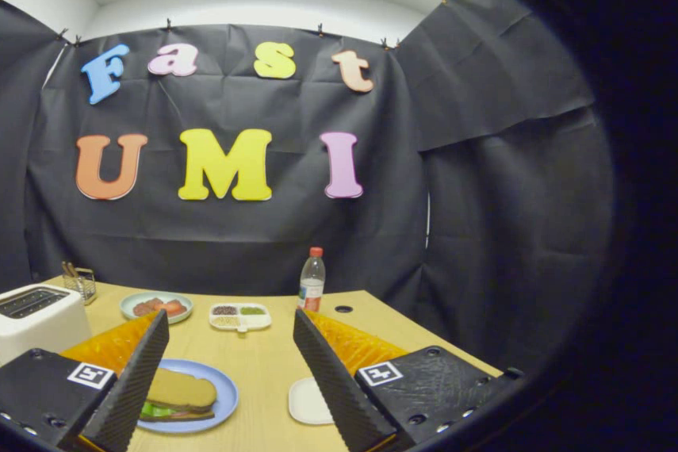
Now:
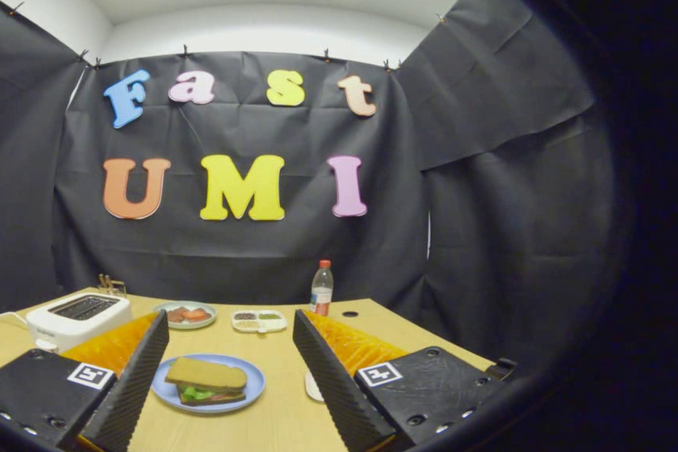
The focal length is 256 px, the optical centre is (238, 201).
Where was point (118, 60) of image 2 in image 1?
[98, 37]
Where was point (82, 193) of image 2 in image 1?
[55, 173]
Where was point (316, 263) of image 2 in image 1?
[305, 251]
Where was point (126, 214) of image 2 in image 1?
[99, 194]
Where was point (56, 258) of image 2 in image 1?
[29, 243]
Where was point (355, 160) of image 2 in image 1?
[350, 137]
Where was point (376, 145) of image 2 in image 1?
[373, 123]
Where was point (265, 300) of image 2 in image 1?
[248, 291]
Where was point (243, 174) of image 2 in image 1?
[225, 150]
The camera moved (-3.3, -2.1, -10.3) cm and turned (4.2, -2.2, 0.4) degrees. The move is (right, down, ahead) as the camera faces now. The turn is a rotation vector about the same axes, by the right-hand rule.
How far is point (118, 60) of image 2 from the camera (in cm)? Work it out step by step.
Same point in image 1: (98, 37)
Lens distortion: too large to triangulate
Depth by eye ≈ 122.4 cm
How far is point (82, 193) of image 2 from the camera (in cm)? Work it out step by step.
Same point in image 1: (55, 173)
Lens distortion: too large to triangulate
Depth by eye ≈ 103.6 cm
